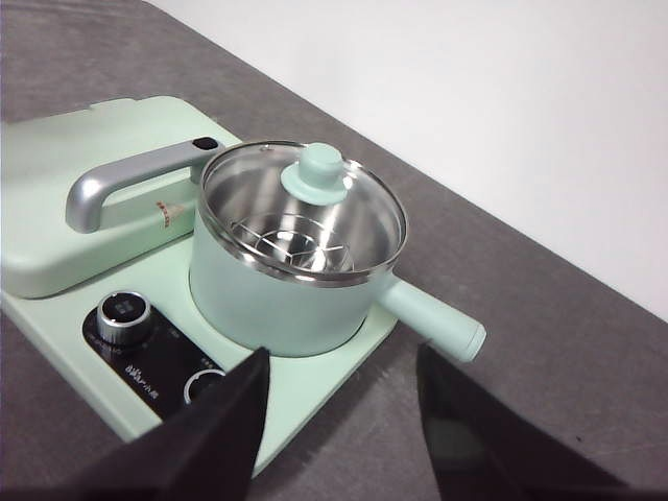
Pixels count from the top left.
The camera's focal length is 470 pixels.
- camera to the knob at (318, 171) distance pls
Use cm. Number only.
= 32.6
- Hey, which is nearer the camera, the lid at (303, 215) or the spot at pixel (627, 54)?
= lid at (303, 215)
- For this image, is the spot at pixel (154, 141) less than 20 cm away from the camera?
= No.
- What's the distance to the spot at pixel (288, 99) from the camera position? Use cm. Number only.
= 80.8
